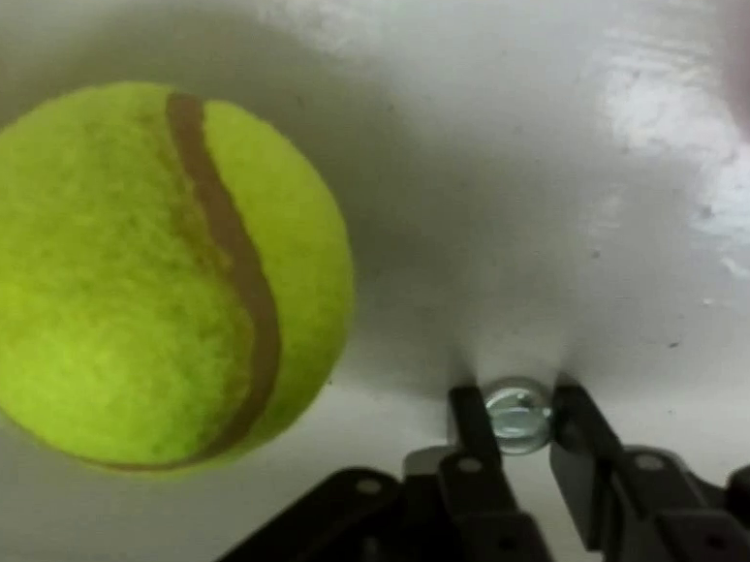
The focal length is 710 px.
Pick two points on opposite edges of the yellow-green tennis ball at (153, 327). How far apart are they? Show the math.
Physical size ≈ 5.6 cm
Opposite edges: (113, 85), (176, 466)
Apparent size = √((176 − 113)² + (466 − 85)²) = 386 px
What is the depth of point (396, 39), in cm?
12.7
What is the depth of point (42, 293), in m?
0.09
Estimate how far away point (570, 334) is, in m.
0.16
